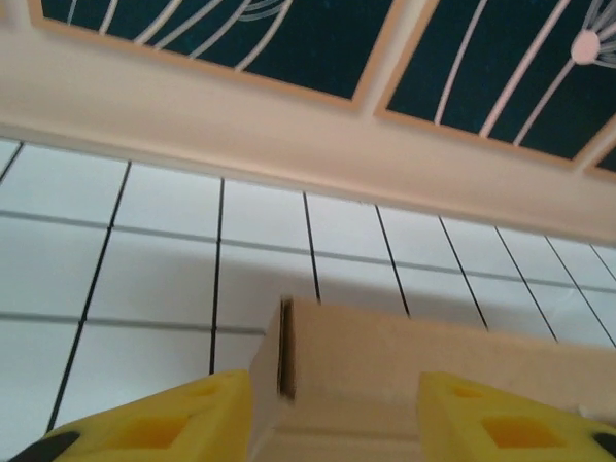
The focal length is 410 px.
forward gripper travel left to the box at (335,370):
2.5 in
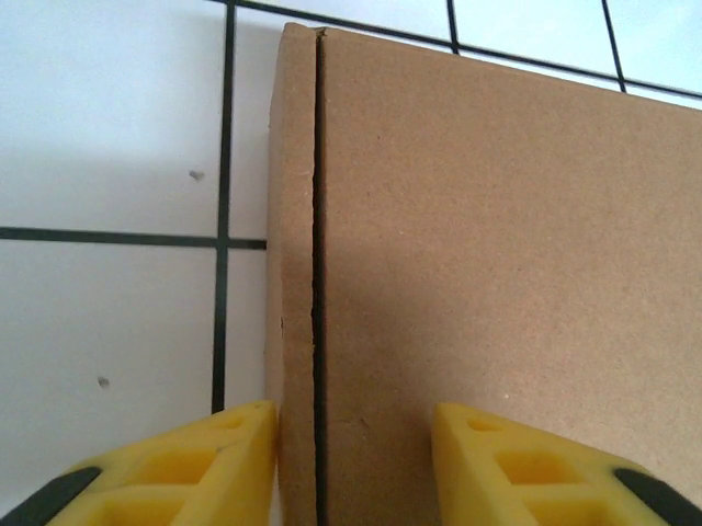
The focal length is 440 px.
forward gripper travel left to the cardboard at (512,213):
1.6 in
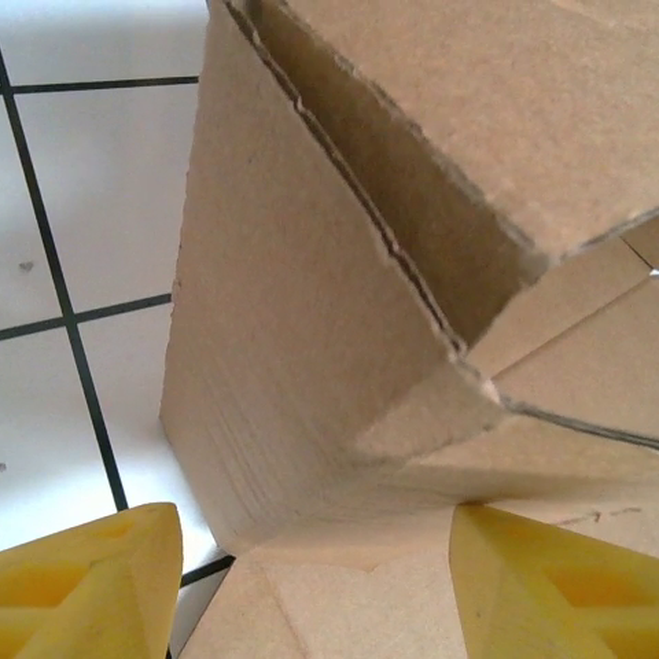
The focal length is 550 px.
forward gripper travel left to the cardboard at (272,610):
2.3 in
